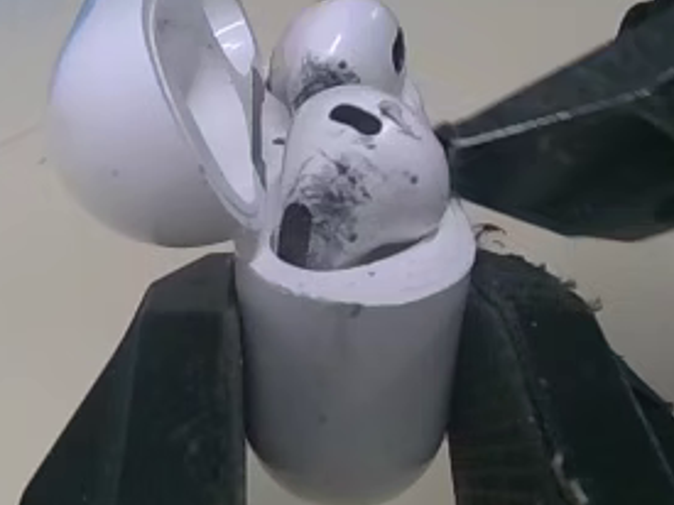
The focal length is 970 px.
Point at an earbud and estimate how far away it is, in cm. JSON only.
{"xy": [363, 185], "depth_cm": 7.7}
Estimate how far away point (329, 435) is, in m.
0.081
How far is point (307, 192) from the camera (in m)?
0.077
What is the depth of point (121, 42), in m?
0.081
